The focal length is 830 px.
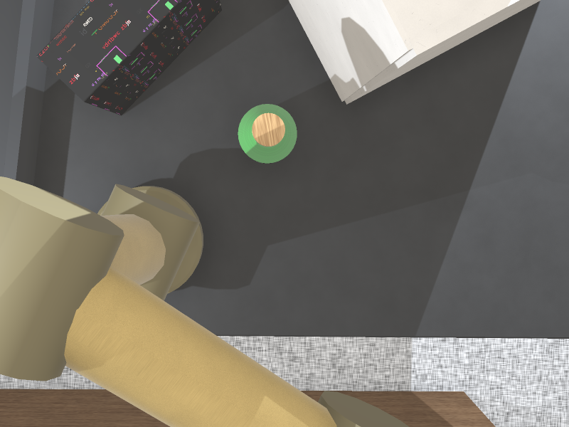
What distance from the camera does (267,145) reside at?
75.2 centimetres

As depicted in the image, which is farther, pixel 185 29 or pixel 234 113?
pixel 234 113

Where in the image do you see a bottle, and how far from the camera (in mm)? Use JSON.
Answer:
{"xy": [267, 133], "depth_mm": 752}

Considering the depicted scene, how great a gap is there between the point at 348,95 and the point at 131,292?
41.9 cm

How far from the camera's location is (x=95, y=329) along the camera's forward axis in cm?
55.1

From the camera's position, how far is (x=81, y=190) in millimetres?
979

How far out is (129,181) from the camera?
0.980 m

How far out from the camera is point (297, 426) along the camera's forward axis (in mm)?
630

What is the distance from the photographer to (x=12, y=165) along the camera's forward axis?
0.901 meters

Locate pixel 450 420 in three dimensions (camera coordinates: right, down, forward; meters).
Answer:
(0.311, 0.388, 1.557)

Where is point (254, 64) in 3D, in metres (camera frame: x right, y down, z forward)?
(-0.035, -0.175, 0.977)

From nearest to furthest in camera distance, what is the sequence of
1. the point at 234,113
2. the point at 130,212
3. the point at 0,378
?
1. the point at 130,212
2. the point at 234,113
3. the point at 0,378

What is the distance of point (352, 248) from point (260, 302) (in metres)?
0.127

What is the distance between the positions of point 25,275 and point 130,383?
0.112 meters

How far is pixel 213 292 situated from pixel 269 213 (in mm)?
115

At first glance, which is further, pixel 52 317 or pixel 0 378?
pixel 0 378

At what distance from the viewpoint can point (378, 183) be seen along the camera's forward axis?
98.9 cm

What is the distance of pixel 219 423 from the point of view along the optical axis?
601 millimetres
